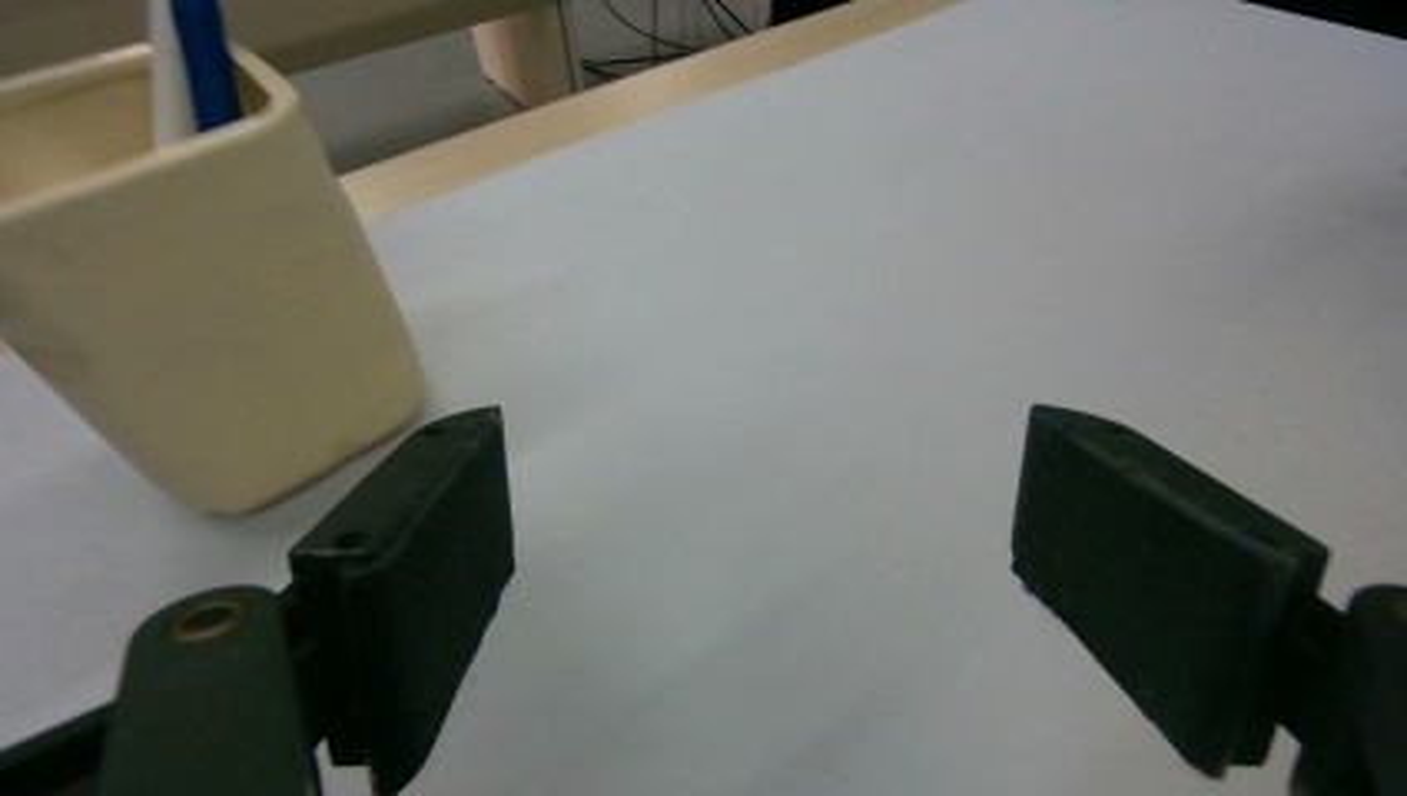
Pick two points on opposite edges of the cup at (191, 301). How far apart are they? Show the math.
Physical size ≈ 13.1 cm
Edges: (75, 62), (284, 491)
Size in pixels = √((284 - 75)² + (491 - 62)²) = 477 px
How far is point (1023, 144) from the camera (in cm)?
37.1
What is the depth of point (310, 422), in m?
0.214
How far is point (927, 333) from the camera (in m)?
0.272
